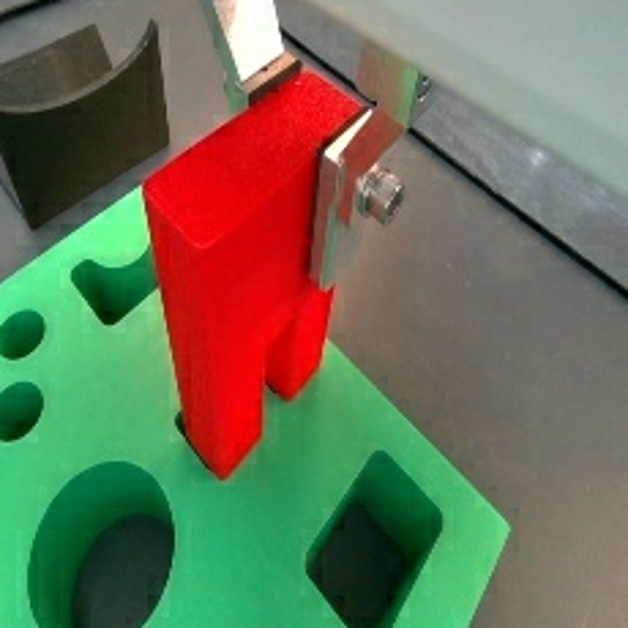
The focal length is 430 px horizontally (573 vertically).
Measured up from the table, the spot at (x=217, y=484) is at 0.05 m.
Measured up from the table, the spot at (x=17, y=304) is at 0.05 m.
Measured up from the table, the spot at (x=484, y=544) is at 0.05 m.
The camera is 0.22 m above the table.
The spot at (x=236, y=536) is 0.05 m above the table.
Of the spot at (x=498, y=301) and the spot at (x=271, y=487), the spot at (x=271, y=487) is higher.
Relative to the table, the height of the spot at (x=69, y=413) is 0.05 m.
